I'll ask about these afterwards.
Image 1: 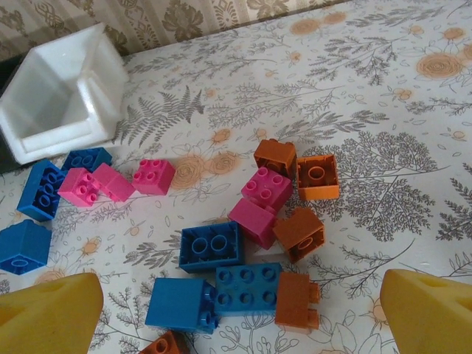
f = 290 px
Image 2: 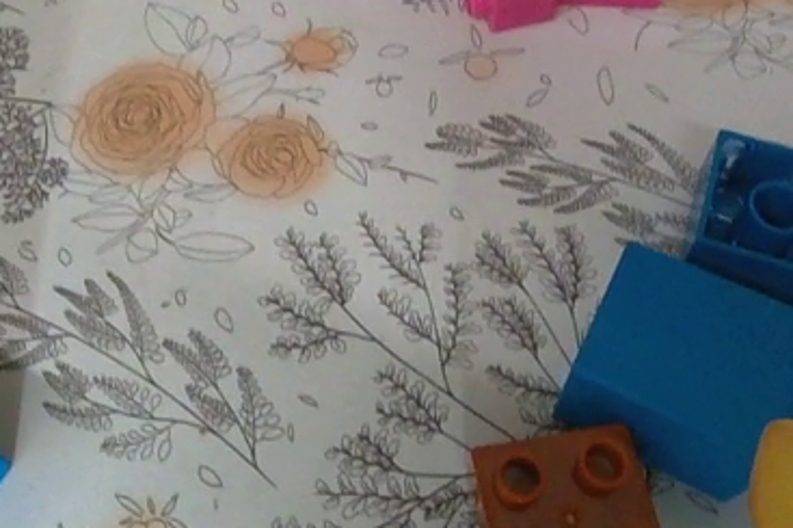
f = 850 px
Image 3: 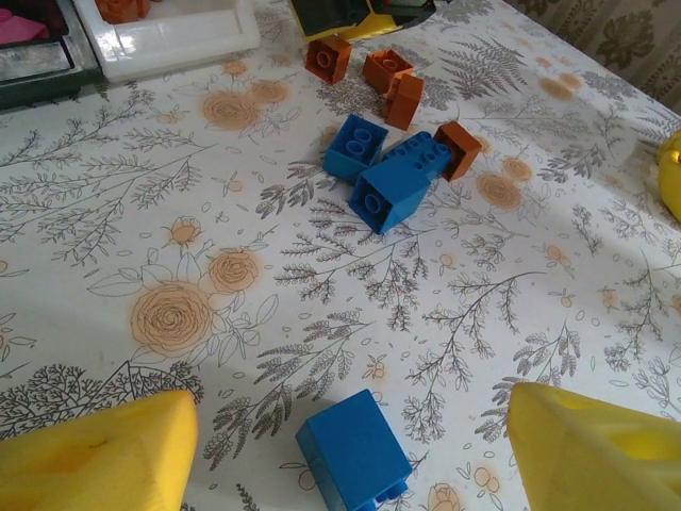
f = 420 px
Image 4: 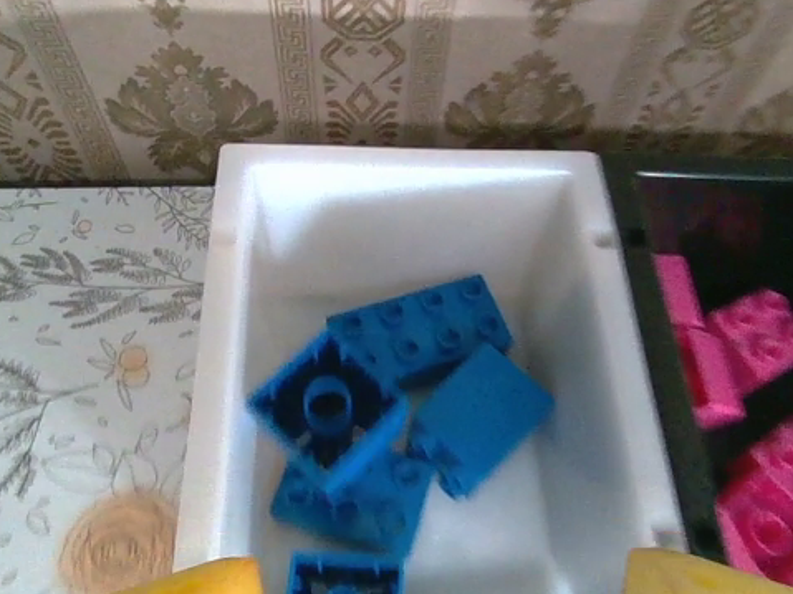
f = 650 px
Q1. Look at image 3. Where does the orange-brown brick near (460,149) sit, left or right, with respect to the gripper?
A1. Right, no doubt.

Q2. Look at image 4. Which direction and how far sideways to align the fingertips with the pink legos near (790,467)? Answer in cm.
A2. Estimate: 12.4 cm to the right.

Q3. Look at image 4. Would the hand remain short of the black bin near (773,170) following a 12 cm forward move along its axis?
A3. Yes.

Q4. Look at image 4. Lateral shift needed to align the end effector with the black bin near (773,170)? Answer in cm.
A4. 11.5 cm to the right, approximately.

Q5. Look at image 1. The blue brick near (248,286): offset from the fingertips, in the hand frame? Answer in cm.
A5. Head 0.7 cm to the right, 8.1 cm down and 7.9 cm forward.

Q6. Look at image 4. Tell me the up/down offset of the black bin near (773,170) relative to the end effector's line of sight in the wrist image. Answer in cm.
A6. About 3.2 cm up.

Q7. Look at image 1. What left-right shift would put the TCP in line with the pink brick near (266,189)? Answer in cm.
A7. It comes to 2.3 cm to the right.

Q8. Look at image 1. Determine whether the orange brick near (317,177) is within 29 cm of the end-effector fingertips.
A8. Yes.

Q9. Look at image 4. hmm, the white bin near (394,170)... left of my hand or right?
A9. Left, no doubt.

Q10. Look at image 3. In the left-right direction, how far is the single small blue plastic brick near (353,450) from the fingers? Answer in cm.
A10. 0.2 cm to the right, approximately.

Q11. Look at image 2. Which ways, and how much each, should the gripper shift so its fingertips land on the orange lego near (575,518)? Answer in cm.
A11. Go 4.6 cm to the right, 5.6 cm down and 4.2 cm forward.

